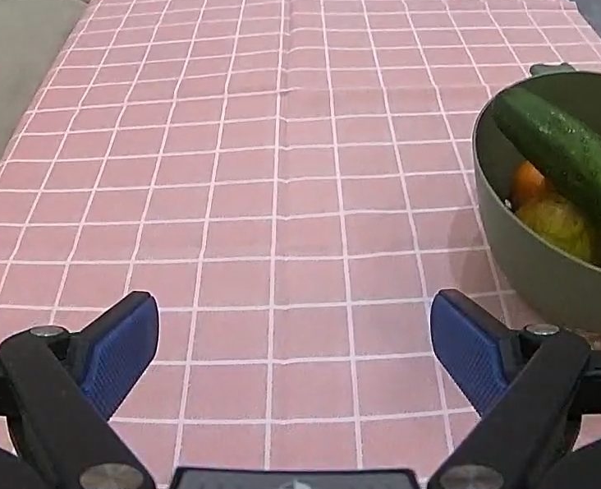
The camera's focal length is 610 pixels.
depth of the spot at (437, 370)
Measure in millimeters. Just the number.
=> 328
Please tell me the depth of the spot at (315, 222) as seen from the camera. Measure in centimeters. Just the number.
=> 41.2
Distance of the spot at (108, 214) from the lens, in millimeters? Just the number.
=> 428
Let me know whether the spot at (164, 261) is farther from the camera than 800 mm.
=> no
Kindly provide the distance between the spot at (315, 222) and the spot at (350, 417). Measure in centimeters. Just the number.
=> 14.6
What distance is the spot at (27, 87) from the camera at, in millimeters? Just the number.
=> 590
